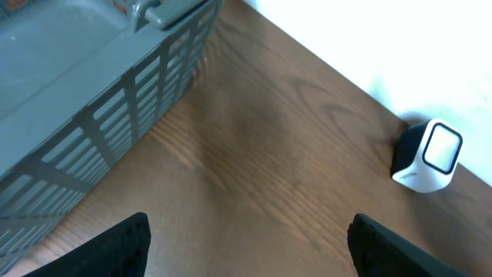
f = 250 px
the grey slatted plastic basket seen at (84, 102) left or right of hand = left
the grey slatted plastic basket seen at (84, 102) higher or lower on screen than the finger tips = higher
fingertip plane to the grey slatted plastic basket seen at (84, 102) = 1.2 inches
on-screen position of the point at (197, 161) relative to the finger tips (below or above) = above
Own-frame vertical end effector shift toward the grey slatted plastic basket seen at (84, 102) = up
